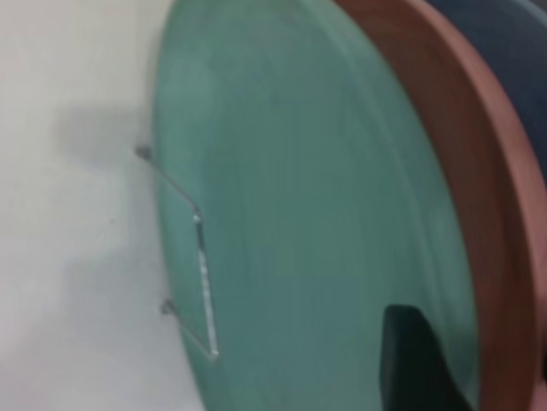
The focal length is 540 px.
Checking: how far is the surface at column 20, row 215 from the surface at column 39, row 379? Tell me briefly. Around 8.8 centimetres.
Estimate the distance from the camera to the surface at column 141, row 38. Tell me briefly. Close to 28.5 centimetres.
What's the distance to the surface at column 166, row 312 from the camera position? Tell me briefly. Somewhere near 30.9 centimetres.
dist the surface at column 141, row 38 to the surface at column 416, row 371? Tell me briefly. Straight line: 24.2 centimetres.
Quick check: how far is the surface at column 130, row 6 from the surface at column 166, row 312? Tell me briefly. Around 16.7 centimetres, point to point.
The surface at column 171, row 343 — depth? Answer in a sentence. The camera is 31.2 centimetres from the surface at column 171, row 343.
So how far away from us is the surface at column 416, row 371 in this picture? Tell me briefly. About 9.5 centimetres.
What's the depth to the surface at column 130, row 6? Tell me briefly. The surface at column 130, row 6 sits about 28.1 centimetres away.
